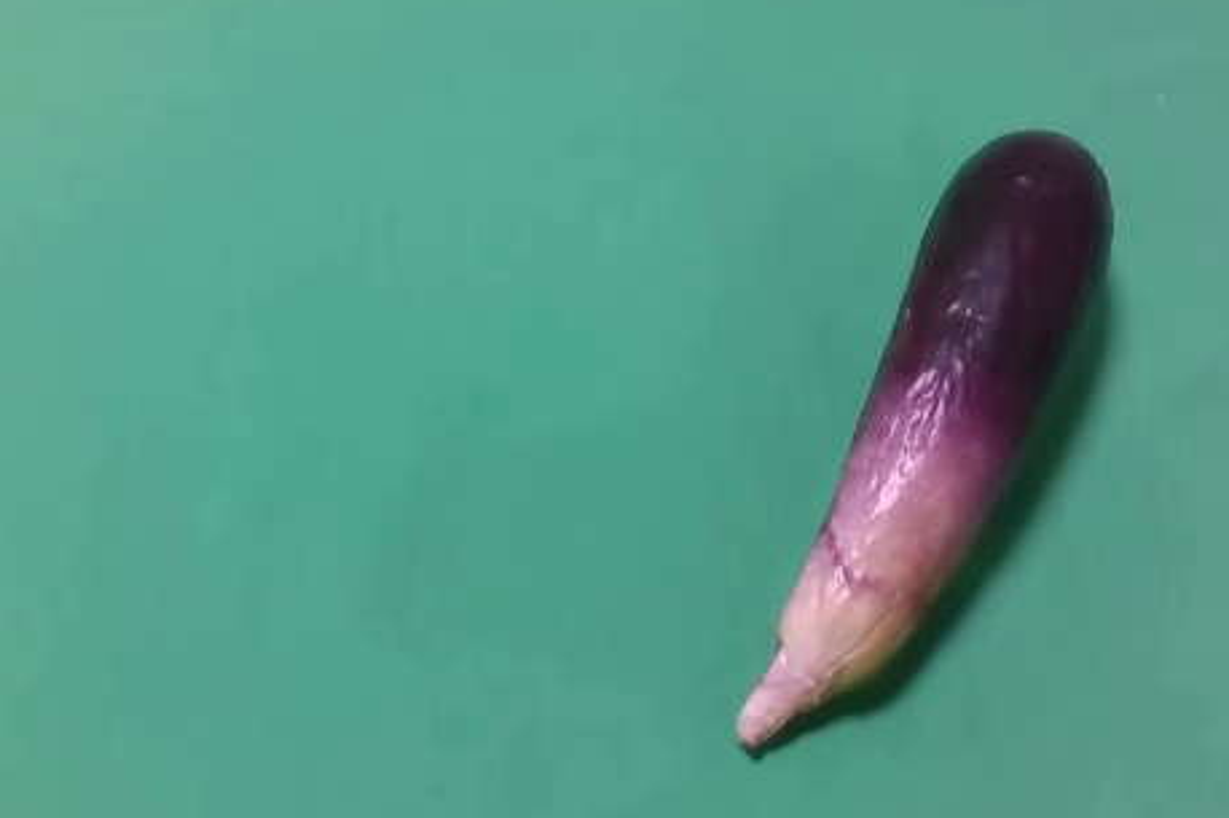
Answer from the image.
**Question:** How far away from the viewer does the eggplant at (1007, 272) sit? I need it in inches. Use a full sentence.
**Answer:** Seen from the camera, the eggplant at (1007, 272) lies at a depth of 14.5 inches.

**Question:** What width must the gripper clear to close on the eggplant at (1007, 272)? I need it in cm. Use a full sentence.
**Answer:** From the image, the width of the eggplant at (1007, 272) is estimated at 3.4 centimetres.

